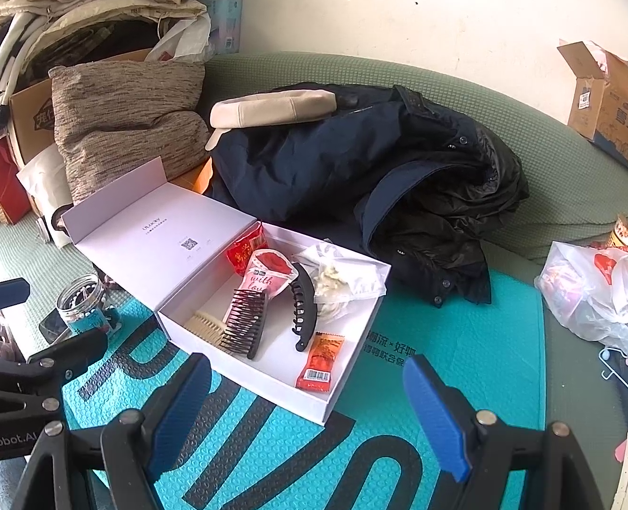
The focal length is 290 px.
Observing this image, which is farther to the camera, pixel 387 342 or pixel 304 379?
pixel 387 342

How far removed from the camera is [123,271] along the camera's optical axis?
333mm

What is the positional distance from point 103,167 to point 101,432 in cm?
50.4

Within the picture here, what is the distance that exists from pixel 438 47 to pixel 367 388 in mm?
763

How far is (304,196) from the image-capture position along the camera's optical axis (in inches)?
15.69

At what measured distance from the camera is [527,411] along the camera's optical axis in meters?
0.271

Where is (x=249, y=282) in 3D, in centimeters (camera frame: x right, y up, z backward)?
(-8.5, -3.7, -37.7)

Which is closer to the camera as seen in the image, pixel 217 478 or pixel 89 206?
pixel 217 478

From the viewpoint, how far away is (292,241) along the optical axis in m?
0.452

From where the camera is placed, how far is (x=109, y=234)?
0.380 meters

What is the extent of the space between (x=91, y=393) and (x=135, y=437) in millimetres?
329

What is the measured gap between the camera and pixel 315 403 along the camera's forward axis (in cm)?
24.5

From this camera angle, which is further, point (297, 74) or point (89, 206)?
point (297, 74)

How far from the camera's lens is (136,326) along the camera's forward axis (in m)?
0.346

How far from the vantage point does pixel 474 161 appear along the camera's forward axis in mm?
396

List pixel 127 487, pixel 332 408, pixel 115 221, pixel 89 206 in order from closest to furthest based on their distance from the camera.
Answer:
pixel 127 487 < pixel 332 408 < pixel 89 206 < pixel 115 221

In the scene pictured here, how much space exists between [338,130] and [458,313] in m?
0.328

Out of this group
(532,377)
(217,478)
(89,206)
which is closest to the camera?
(217,478)

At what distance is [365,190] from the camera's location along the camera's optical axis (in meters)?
0.429

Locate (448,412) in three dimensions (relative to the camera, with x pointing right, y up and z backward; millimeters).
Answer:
(41, -47, -72)

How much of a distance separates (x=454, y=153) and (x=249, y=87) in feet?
1.690

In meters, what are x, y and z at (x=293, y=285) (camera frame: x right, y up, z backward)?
(-0.027, -0.041, -0.391)

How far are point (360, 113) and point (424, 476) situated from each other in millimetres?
466
